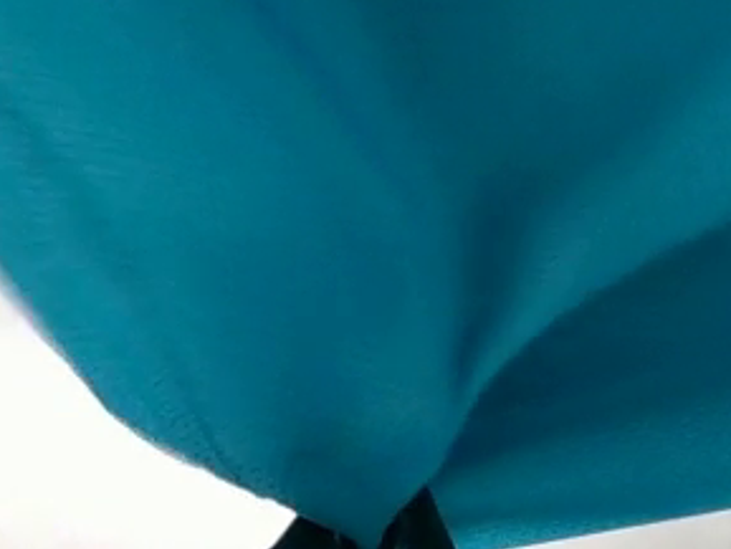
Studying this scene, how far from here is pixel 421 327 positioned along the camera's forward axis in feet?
0.447

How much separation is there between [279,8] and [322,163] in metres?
0.020

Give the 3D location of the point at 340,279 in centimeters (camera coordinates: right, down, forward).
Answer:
(-0.3, 0.1, 13.3)

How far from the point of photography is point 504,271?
0.135m

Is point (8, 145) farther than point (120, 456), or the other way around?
point (120, 456)

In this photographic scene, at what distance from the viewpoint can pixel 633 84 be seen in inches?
4.51

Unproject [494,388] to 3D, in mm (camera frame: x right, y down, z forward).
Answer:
(19, 17, 145)

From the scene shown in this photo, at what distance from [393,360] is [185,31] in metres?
0.050

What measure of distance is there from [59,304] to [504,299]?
0.218ft

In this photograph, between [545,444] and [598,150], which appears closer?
[598,150]

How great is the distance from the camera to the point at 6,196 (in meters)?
0.136

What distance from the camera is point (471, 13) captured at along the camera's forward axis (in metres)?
0.112

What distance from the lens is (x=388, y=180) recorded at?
12.7 cm

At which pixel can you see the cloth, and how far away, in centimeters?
(570, 150), 12.2 centimeters

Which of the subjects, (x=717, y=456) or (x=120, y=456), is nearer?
(x=717, y=456)

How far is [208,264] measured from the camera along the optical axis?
0.135m

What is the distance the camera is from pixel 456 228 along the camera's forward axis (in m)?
0.131
